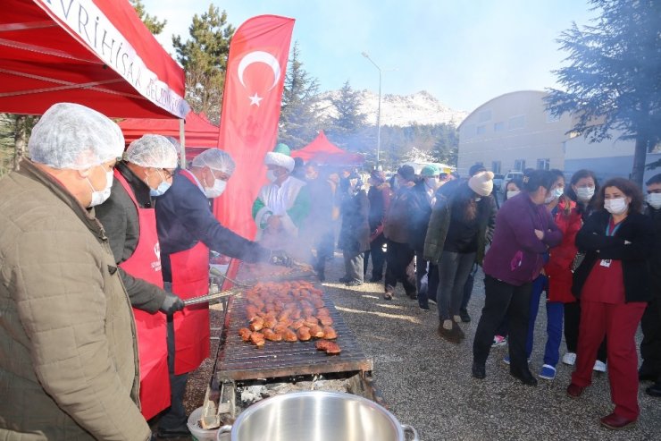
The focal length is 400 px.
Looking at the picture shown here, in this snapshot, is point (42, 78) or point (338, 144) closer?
point (42, 78)

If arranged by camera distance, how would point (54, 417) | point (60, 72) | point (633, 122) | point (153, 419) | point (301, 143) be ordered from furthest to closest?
point (301, 143) > point (633, 122) > point (60, 72) > point (153, 419) > point (54, 417)

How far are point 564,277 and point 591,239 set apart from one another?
773 mm

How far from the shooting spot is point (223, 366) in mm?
2400

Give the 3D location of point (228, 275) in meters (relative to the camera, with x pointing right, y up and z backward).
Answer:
(-1.19, -0.64, -4.67)

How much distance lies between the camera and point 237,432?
5.10ft

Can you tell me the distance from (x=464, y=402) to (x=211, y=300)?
2770 millimetres

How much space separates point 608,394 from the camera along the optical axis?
162 inches

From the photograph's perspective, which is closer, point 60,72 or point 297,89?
point 60,72

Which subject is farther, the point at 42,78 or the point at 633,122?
the point at 633,122

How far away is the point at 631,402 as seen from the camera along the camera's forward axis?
3482 mm

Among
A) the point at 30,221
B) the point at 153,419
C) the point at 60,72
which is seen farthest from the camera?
the point at 60,72

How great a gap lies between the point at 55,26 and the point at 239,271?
3.07 m

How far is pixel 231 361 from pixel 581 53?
20.9m

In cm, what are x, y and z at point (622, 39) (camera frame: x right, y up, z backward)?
(1195, 739, -1647)

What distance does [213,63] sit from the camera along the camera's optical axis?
851 inches

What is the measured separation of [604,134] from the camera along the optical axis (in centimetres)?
1912

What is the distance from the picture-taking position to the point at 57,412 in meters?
1.49

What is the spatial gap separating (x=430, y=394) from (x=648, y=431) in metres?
1.85

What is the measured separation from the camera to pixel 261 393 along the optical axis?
112 inches

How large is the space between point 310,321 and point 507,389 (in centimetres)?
253

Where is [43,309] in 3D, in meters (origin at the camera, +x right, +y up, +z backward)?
(-0.88, -0.27, -1.23)

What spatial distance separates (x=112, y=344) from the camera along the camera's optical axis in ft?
5.20
